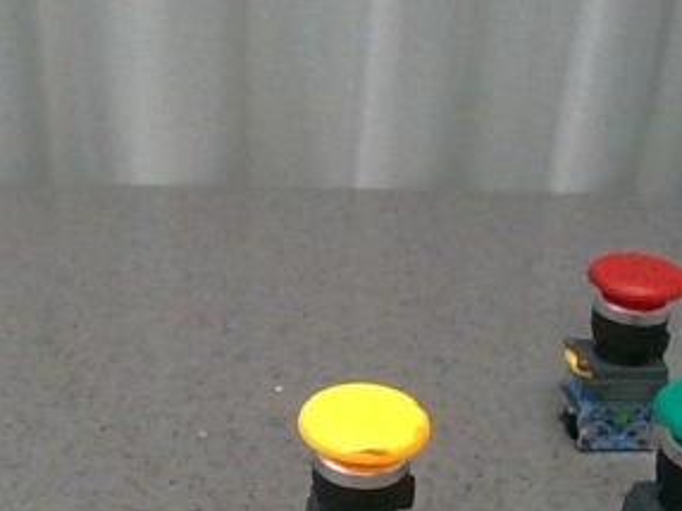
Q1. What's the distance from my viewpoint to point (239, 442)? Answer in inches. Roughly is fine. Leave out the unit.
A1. 15

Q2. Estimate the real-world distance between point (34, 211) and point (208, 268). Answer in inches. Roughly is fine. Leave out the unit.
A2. 6

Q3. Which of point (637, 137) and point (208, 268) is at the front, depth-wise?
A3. point (208, 268)

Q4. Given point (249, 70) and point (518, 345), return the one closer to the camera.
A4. point (518, 345)

